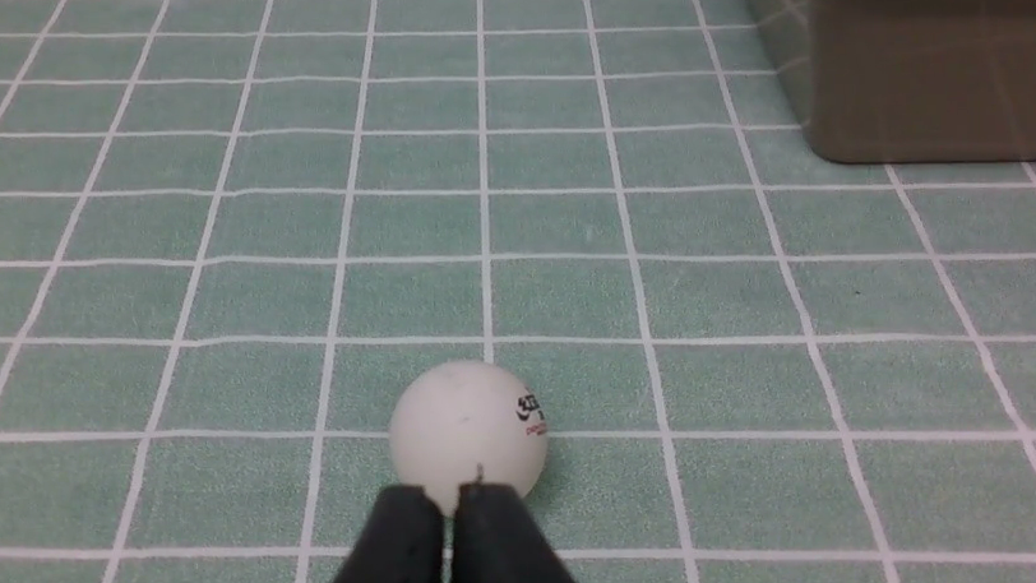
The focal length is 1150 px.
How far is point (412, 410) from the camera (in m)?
0.28
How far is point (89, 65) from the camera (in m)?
0.46
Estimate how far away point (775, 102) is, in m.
0.43
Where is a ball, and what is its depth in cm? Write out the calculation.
Position in the image: (470, 419)
Edges: (391, 455), (544, 412)
Size in the image = √((544 − 391)² + (455 − 412)²) = 159 px
Physical size ≈ 3.8 cm
Depth = focal length × physical size / size in the image = 1150 × 3.8 / 159 = 27.5 cm
